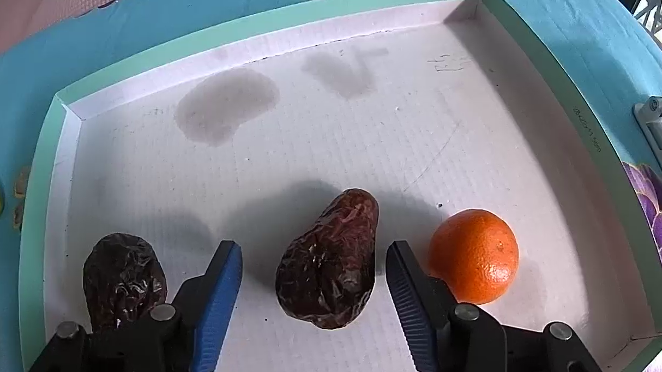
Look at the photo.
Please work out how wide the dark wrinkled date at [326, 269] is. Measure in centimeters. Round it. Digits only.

3

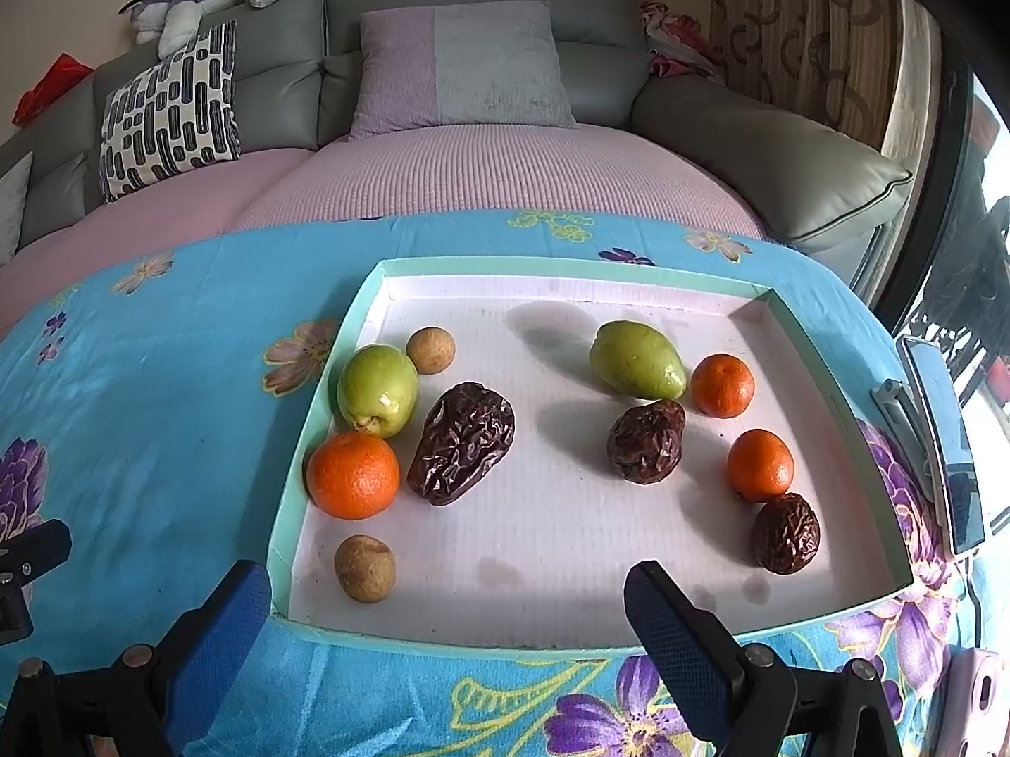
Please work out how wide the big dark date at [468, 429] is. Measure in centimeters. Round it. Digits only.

3

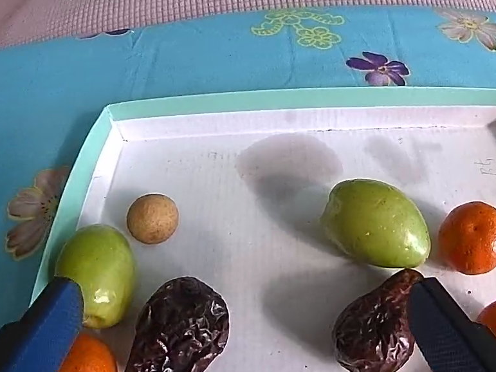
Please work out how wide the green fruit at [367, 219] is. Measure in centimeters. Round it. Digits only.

4

